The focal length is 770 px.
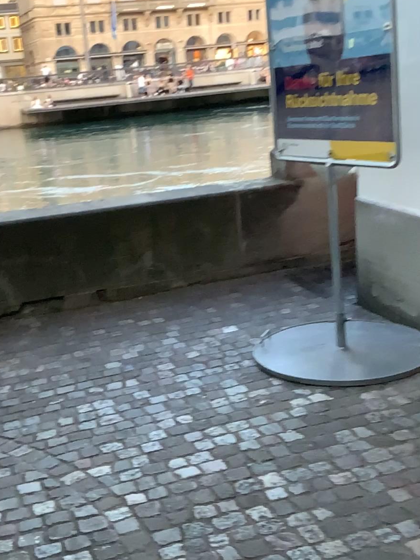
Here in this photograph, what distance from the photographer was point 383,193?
4572 millimetres

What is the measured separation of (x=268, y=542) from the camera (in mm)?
2541

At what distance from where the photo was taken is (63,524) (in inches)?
109

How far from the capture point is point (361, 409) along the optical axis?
3490 mm

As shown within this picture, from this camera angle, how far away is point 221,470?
10.1 ft

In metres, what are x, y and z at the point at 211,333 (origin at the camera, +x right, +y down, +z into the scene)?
(0.01, 0.33, 4.72)

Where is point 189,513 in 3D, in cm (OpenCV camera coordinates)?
(-7, 83, 276)

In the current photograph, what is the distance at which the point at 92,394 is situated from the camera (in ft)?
13.1

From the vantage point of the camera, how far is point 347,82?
3.73 m

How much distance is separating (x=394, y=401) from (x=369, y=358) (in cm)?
49

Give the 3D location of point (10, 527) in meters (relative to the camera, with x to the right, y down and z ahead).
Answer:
(-0.72, 0.89, 2.77)

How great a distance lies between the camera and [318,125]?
4.01m

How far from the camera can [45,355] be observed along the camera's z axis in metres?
4.64
